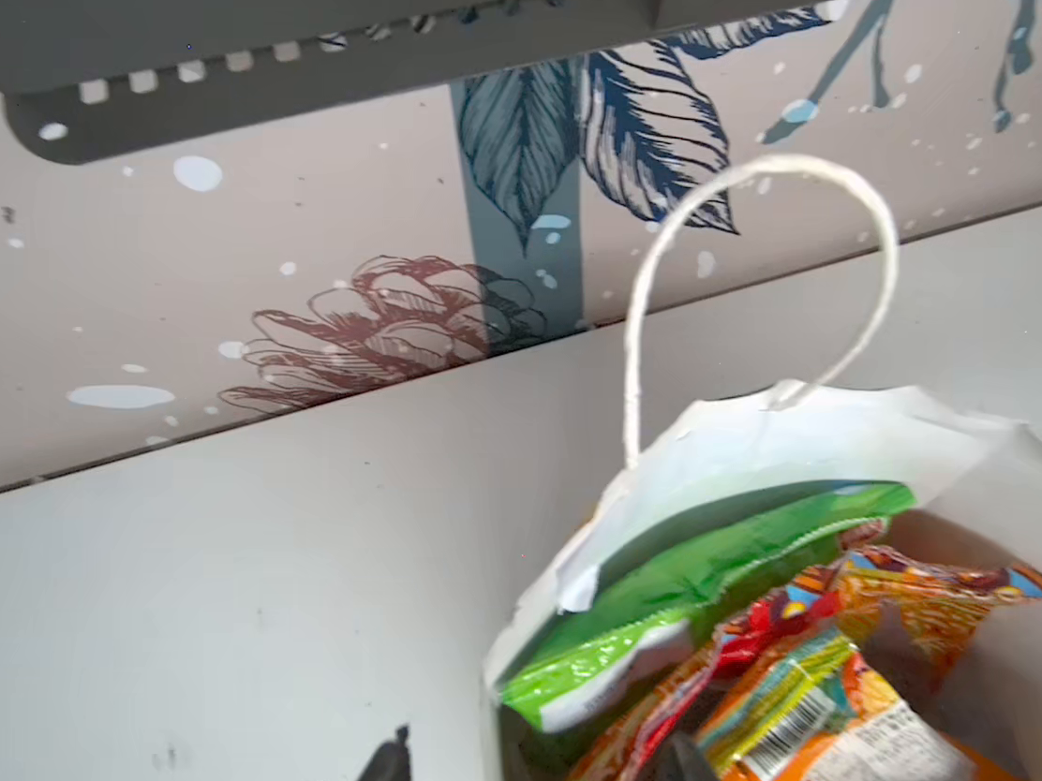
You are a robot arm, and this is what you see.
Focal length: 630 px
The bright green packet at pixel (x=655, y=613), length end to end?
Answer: 15.8 cm
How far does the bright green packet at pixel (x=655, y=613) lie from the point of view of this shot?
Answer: 22.5 cm
